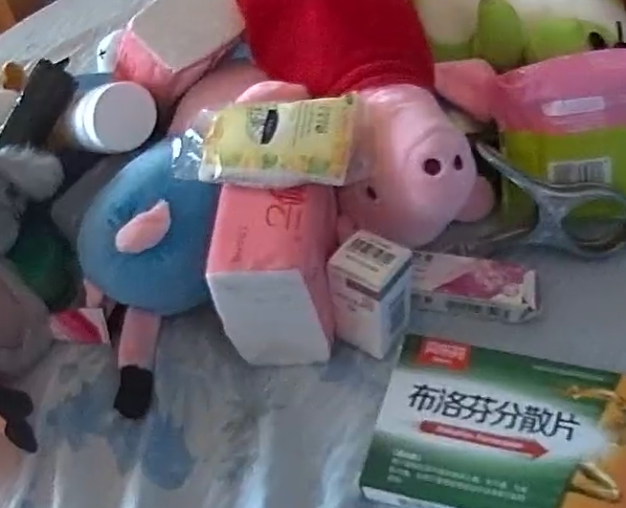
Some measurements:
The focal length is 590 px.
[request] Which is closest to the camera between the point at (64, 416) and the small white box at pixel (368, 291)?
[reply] The small white box at pixel (368, 291).
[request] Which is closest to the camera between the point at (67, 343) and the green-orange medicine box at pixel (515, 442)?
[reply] The green-orange medicine box at pixel (515, 442).
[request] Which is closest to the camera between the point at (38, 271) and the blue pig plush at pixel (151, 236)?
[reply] The blue pig plush at pixel (151, 236).
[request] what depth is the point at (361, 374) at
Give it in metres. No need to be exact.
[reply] 0.31 m.
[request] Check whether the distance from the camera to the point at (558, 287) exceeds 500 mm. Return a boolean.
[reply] False
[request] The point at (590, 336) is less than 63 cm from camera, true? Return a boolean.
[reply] True
